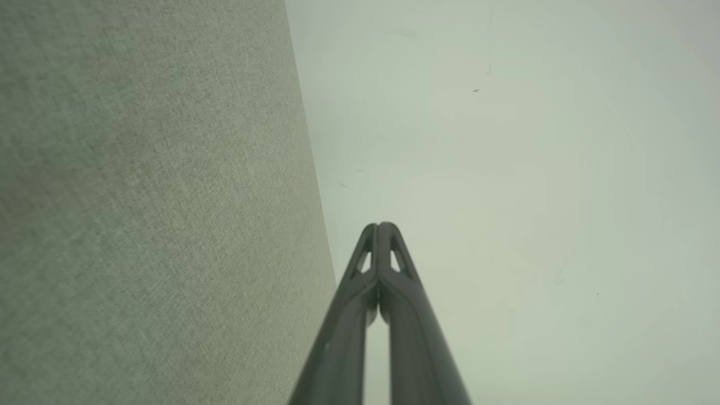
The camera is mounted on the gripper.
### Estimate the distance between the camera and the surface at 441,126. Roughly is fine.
0.50m.

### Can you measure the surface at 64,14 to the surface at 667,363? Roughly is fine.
1.01m.

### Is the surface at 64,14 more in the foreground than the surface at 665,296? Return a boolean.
True

